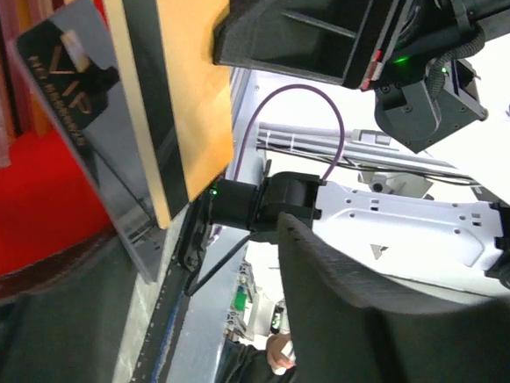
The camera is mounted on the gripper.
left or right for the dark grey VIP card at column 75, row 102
Left, as far as I can tell.
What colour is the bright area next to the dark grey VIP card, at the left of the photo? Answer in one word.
Red
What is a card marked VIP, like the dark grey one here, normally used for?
Showing membership or special access
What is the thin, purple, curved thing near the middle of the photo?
A cable
